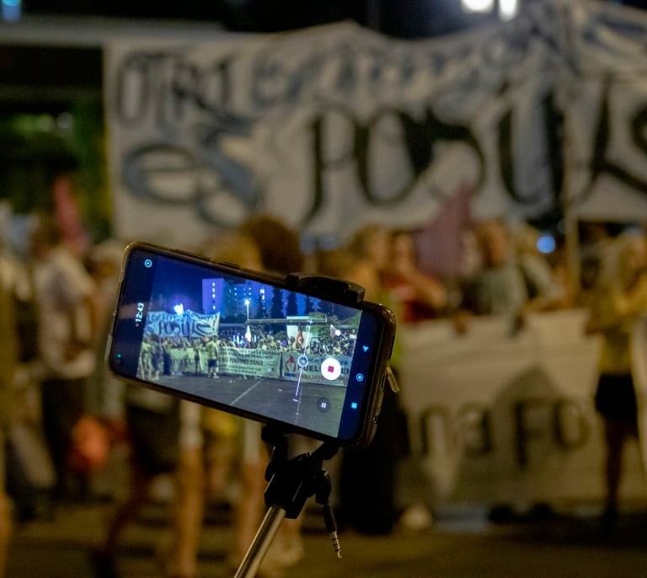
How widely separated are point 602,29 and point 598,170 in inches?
30.3

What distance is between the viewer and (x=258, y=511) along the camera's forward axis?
450 centimetres

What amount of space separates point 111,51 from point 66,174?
444 centimetres

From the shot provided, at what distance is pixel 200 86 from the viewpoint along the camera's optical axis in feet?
18.9

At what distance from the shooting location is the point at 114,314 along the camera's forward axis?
160 centimetres

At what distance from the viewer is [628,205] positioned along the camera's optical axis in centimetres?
554

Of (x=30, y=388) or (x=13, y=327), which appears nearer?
(x=13, y=327)

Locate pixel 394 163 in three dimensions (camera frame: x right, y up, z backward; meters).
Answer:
(0.40, 0.70, -5.73)

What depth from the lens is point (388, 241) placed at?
582 cm

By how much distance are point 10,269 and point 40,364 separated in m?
1.63

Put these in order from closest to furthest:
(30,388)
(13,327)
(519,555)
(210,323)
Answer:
(210,323) < (13,327) < (519,555) < (30,388)

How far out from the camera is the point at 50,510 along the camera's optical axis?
21.0ft

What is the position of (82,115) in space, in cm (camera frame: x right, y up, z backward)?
(-232, 168, -984)

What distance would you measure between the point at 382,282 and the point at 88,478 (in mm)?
2533

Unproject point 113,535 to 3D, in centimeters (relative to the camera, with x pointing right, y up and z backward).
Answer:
(-96, -112, -465)

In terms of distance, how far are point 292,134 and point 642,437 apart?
2472 mm

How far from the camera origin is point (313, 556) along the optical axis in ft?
16.8

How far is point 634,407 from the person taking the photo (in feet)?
16.8

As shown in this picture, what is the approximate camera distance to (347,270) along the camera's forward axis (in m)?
4.77

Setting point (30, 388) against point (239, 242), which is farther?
point (30, 388)

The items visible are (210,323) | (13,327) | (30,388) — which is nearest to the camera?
(210,323)

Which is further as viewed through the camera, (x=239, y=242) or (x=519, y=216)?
(x=519, y=216)

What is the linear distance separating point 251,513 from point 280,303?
305 cm
